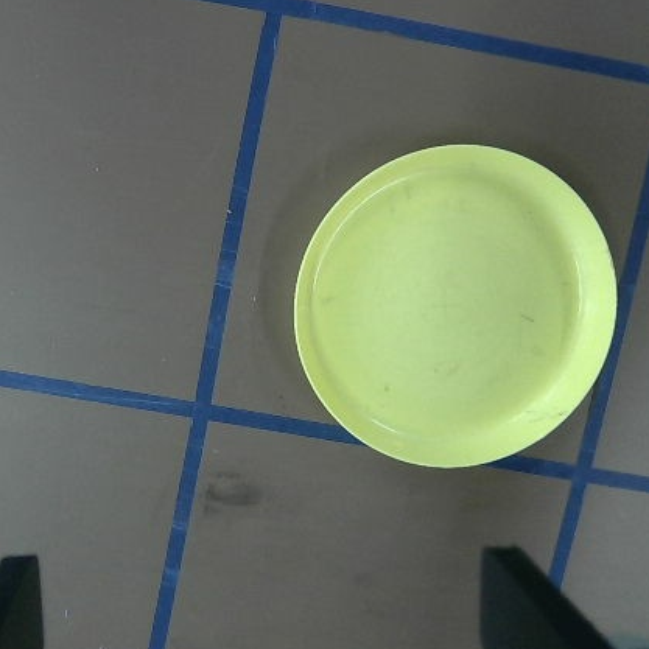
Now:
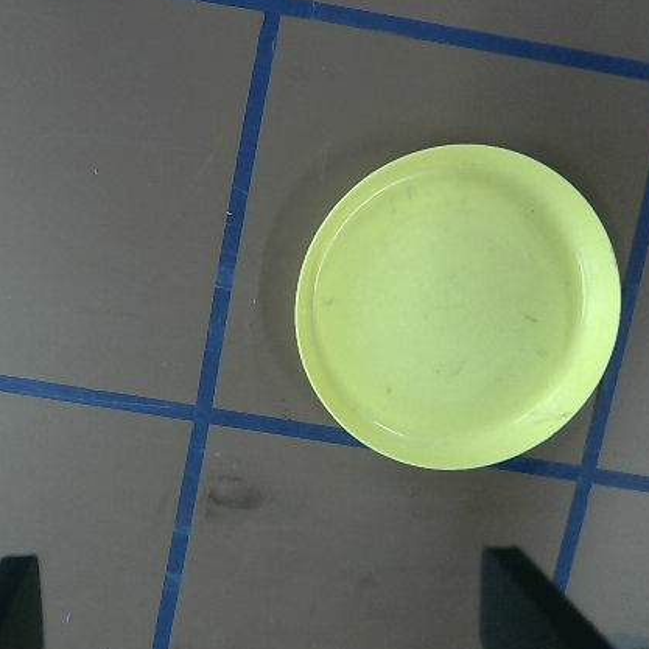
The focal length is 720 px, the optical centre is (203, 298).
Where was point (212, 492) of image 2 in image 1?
[210, 488]
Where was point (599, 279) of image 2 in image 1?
[596, 279]
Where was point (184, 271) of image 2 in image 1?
[184, 269]
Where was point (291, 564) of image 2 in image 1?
[289, 560]
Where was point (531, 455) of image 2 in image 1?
[527, 453]
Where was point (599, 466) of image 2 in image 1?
[595, 465]
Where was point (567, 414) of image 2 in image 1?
[563, 413]
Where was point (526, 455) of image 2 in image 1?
[522, 453]
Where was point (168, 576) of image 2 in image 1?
[167, 572]
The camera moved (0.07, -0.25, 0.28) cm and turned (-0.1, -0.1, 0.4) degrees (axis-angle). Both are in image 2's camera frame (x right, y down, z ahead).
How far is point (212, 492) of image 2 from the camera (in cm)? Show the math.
Same point in image 1: (210, 488)
Lens distortion: small
With the camera's turn undone = (210, 488) rotated by (0.1, 0.1, -0.4) degrees = (213, 487)
Disparity in y = 487 − 492 = -5 px, too small to triangulate
Estimated depth ≈ 43.0 cm
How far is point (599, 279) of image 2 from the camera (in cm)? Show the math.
Same point in image 1: (596, 279)
Lens distortion: small
With the camera's turn undone = (596, 279) rotated by (0.1, 0.1, -0.4) degrees = (598, 275)
Disparity in y = 275 − 279 = -4 px, too small to triangulate
Estimated depth ≈ 40.6 cm
